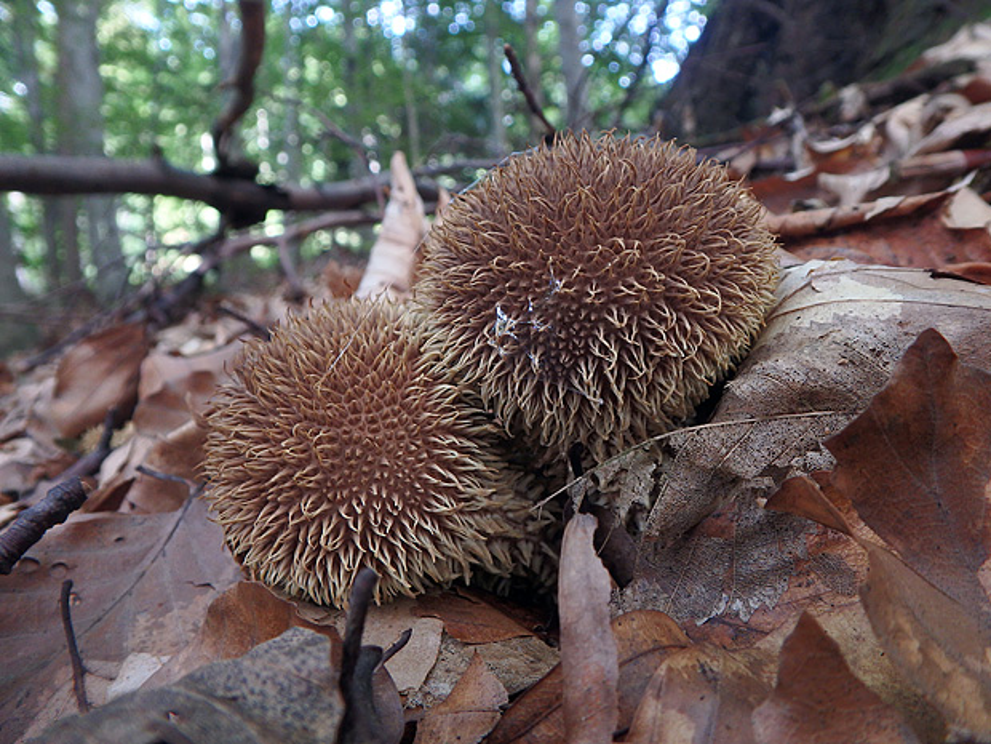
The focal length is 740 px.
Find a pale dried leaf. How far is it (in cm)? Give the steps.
Location: (395, 237)
Endpoints: (384, 293), (405, 156)
Size in pixels = √((405 - 384)² + (293 - 156)²) = 139 px
Real size ≈ 2.6 cm
Distance = focal length × real size / size in pixels = 740 × 2.6 / 139 = 13.8 cm
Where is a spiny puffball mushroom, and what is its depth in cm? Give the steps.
Location: (598, 288)
Endpoints: (429, 343), (771, 240)
Size in pixels = √((771 - 429)² + (343 - 240)²) = 357 px
Real size ≈ 4.0 cm
Distance = focal length × real size / size in pixels = 740 × 4.0 / 357 = 8.3 cm
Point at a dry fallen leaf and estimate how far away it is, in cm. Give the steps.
Location: (235, 629)
Endpoints: (149, 679), (290, 604)
Size in pixels = √((290 - 149)² + (679 - 604)²) = 160 px
Real size ≈ 1.7 cm
Distance = focal length × real size / size in pixels = 740 × 1.7 / 160 = 7.9 cm
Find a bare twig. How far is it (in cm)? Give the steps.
Location: (74, 648)
Endpoints: (63, 581), (83, 712)
Size in pixels = √((83 - 63)² + (712 - 581)²) = 133 px
Real size ≈ 1.5 cm
Distance = focal length × real size / size in pixels = 740 × 1.5 / 133 = 8.3 cm
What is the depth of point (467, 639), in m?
0.083
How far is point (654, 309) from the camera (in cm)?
8.0
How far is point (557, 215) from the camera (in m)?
0.082
